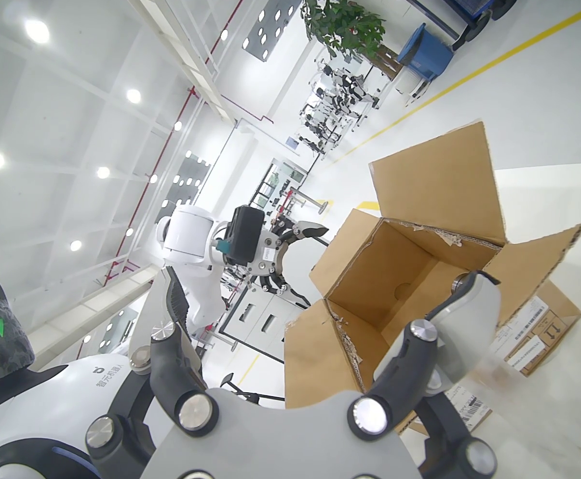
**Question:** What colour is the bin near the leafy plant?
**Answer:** The bin is blue.

**Question:** Distance between the box seen at column 400, row 274 and the point seen at column 535, row 322 please
Answer in m.
**Answer:** 0.3m

**Question:** Estimate, in the real 3D scene, the distance from pixel column 438, row 66 to pixel column 160, row 135. Answer in m.
**Answer:** 4.2m

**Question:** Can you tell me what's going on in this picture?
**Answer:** A tilted view from a robot's wrist shows its gripper at an open, empty cardboard box, with another robot arm nearby and a bright white hall full of equipment behind.

**Question:** Along the viewing direction, how far away is the point seen at column 535, row 322 (m)?
**Answer:** 0.3m

